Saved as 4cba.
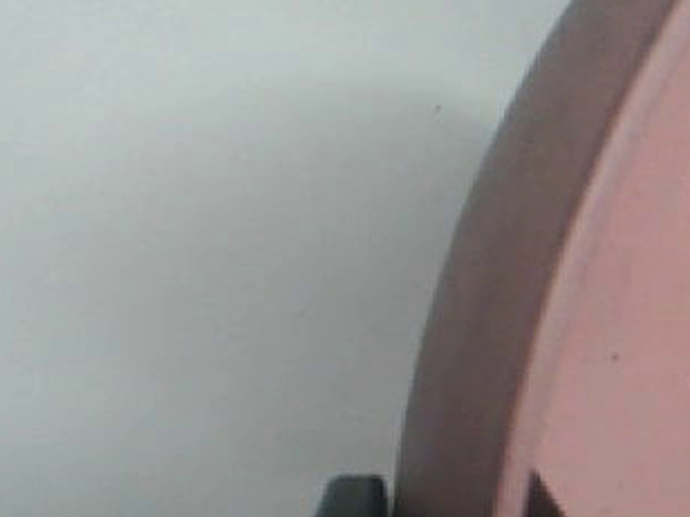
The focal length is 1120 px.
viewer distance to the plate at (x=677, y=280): 14.3 centimetres
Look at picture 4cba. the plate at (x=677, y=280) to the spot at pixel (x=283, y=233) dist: 14.7 centimetres
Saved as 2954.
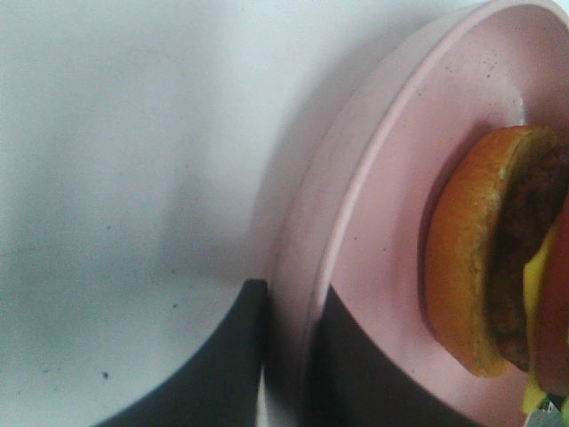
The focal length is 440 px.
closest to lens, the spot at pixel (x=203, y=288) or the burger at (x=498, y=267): the spot at pixel (x=203, y=288)
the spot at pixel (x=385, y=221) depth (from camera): 15.3 centimetres
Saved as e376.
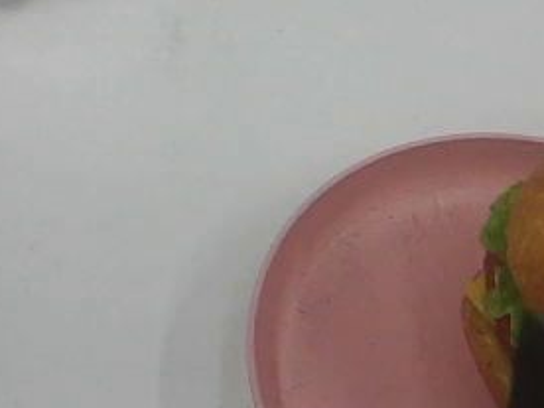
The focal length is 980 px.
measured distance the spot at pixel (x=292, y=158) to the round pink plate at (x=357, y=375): 11.6 centimetres
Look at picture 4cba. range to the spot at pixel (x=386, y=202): 29.7 centimetres
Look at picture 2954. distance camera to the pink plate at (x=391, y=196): 15.3 centimetres
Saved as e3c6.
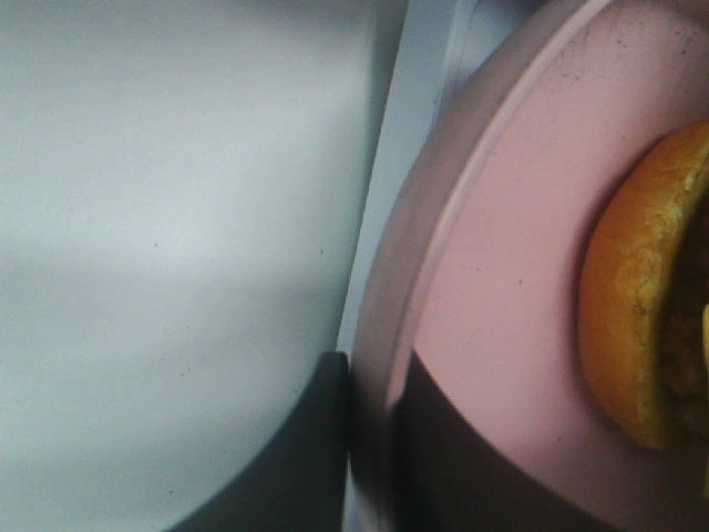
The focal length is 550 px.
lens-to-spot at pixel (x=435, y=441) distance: 8.2 centimetres
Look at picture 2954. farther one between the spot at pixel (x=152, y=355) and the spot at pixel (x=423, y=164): the spot at pixel (x=423, y=164)
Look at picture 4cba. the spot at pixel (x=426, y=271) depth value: 31.0 centimetres
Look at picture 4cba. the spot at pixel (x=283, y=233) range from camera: 27.7 centimetres
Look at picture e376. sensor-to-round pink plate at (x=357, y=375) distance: 38.6 centimetres
